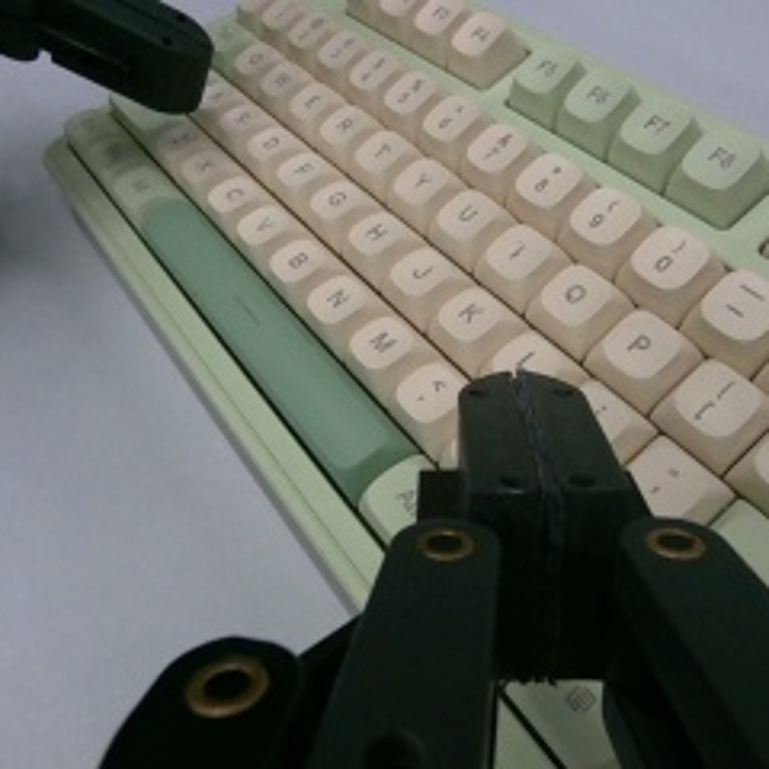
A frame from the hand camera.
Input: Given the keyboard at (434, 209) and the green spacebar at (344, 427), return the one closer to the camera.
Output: green spacebar
